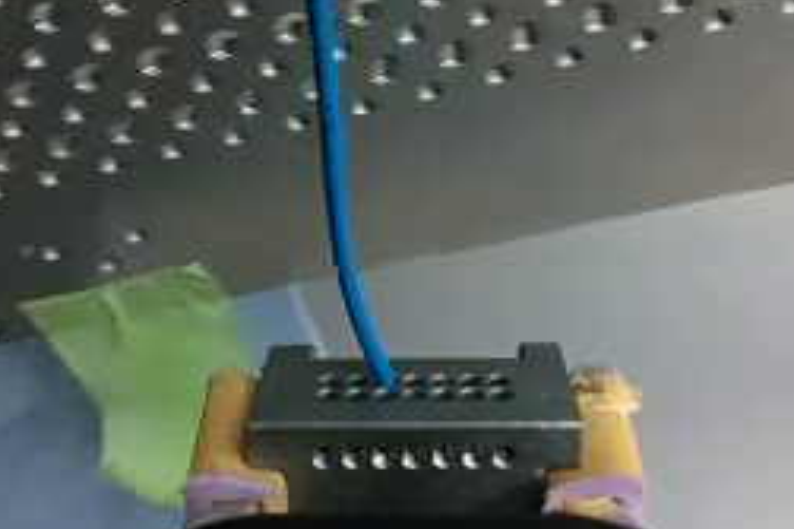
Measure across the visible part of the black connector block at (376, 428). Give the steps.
Physical size: about 4.1 cm
Opposite edges: (244, 430), (583, 426)
Apparent size = sqrt((583 - 244)^2 + (430 - 426)^2) = 339 px
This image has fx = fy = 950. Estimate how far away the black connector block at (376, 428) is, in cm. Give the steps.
Distance from the camera = focal length * physical size / apparent size = 950 * 4.1 / 339 = 11.5 cm
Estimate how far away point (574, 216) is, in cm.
31.1
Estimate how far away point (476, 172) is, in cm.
29.5
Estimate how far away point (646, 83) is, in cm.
27.1
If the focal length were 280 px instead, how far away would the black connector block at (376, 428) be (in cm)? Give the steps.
Distance from the camera = focal length * physical size / apparent size = 280 * 4.1 / 339 = 3.4 cm
